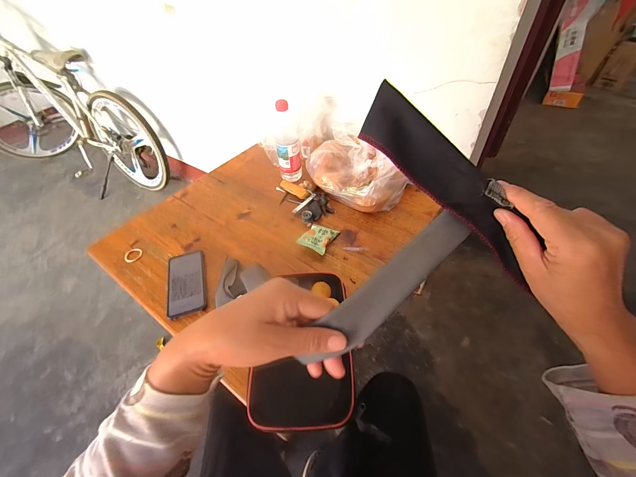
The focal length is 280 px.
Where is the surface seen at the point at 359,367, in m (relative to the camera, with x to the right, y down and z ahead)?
(0.149, 0.458, 0.996)

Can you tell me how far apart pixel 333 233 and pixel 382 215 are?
0.146m

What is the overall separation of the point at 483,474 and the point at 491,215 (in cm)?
89.6

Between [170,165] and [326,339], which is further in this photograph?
[170,165]

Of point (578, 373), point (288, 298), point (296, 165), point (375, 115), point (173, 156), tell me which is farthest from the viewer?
point (173, 156)

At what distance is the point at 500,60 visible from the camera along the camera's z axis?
541 mm

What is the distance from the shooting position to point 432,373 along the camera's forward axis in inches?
38.53

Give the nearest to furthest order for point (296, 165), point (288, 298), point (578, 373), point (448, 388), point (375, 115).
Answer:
point (288, 298) < point (375, 115) < point (578, 373) < point (296, 165) < point (448, 388)

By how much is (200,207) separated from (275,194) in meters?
0.212

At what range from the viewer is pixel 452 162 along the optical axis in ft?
0.870

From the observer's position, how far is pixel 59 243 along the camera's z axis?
158.3 cm

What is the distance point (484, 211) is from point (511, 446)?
938mm

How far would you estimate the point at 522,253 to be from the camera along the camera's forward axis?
0.850 ft

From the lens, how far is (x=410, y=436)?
0.550m

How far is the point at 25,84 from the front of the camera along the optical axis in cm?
186.8

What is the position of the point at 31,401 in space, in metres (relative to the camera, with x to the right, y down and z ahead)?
(-1.053, 0.599, 1.034)

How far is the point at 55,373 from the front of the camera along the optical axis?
109.7 cm

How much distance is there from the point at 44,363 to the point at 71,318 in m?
0.178

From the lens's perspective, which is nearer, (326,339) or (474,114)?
(326,339)

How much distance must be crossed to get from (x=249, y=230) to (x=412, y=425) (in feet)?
1.825

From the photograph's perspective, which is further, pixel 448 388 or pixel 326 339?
pixel 448 388

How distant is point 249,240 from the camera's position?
2.280 feet

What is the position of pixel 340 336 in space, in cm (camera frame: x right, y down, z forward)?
(1.9, 8.2, 23.5)
